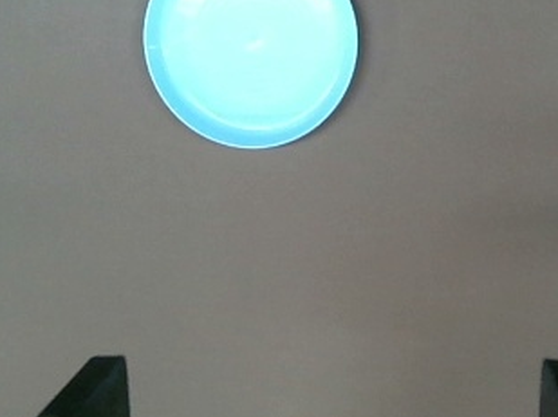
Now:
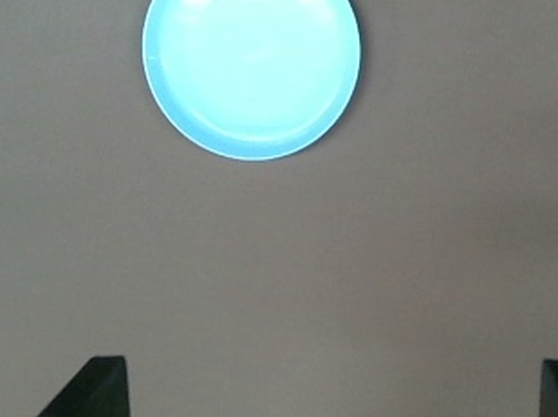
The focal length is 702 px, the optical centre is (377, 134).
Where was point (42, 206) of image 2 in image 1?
[45, 197]
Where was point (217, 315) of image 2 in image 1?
[219, 302]
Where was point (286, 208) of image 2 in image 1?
[286, 196]
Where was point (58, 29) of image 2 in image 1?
[60, 22]
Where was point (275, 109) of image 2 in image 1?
[274, 98]
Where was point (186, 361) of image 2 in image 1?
[189, 349]
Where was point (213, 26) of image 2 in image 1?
[213, 17]
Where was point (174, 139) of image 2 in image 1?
[175, 130]
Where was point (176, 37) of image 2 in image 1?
[176, 28]
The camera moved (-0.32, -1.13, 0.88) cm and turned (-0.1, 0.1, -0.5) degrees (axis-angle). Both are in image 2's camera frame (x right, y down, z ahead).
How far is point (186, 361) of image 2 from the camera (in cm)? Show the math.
Same point in image 1: (189, 349)
Lens distortion: small
With the camera's turn undone = (189, 349) rotated by (0.1, -0.1, 0.5) degrees = (186, 346)
Shift in y = 346 - 361 = -15 px
Pixels from centre = 346 - 134 = 212 px
Depth = (focal length · move down - pixels from centre · move ahead) / shift = (702 · (-1.13) - 212 · 0.88) / (-15) = (-793.26 - 186.56) / (-15) = -979.82 / (-15) = 65.3 cm
